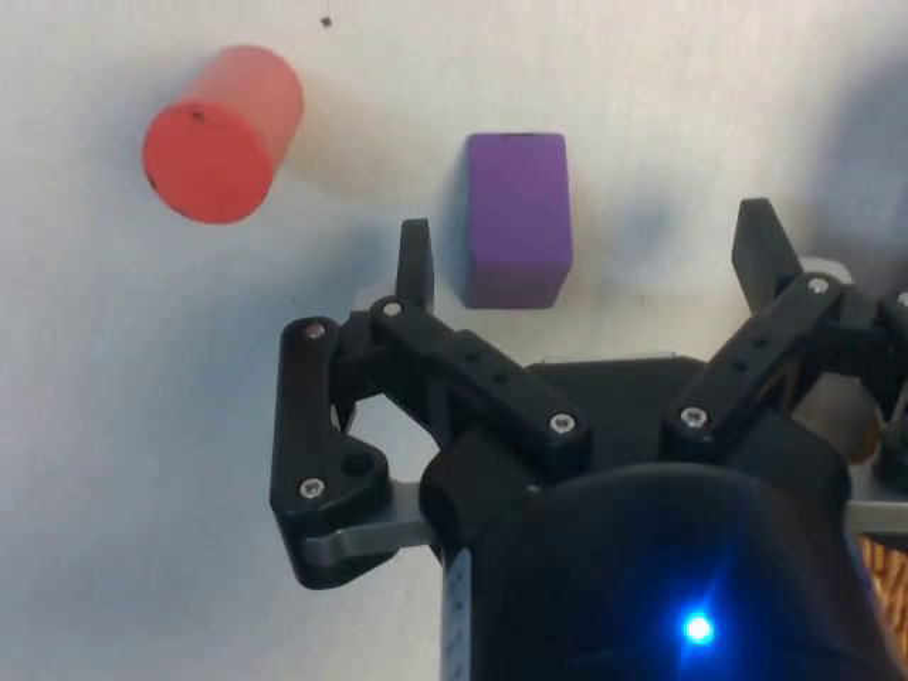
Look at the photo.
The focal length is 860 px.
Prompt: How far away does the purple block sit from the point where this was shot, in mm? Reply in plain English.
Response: Measured from the camera, the purple block is 245 mm away.

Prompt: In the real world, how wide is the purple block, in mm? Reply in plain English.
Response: The real width of the purple block is roughly 29 mm.

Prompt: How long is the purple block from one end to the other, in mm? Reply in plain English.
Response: The maximum extent of the purple block is roughly 54 mm.

